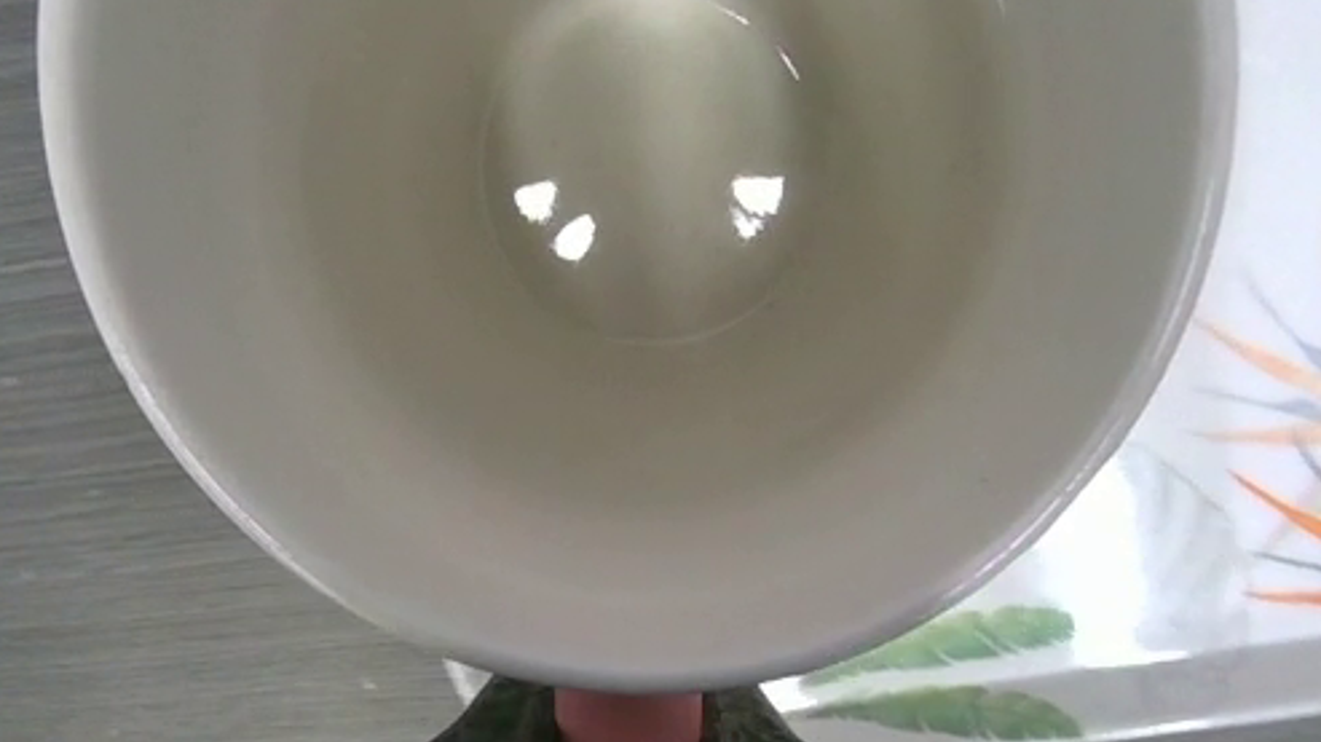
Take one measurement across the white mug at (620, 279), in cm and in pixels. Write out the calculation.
Real size ≈ 7.8 cm
Edge pixels: (81, 279), (1199, 279)
Size in pixels = 1199 - 81 = 1118 px
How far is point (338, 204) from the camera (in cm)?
10.3
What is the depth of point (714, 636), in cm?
8.6
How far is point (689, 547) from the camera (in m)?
0.092
